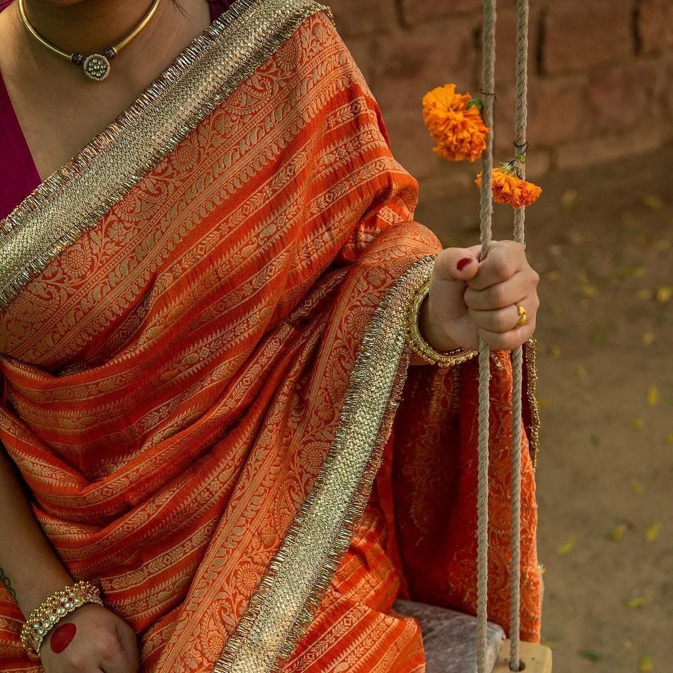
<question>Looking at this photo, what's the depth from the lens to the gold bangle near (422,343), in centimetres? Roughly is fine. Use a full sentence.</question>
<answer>Looking through the camera, the gold bangle near (422,343) is about 127 cm away.</answer>
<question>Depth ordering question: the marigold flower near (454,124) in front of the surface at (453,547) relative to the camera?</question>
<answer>yes</answer>
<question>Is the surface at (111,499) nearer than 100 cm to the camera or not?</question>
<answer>no</answer>
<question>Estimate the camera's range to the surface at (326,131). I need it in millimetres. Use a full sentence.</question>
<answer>Along the camera's viewing axis, the surface at (326,131) is 1336 mm out.</answer>
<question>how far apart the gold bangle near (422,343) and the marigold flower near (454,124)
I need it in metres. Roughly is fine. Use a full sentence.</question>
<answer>The distance of the gold bangle near (422,343) from the marigold flower near (454,124) is about 0.24 m.</answer>
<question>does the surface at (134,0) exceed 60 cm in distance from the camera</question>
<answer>yes</answer>
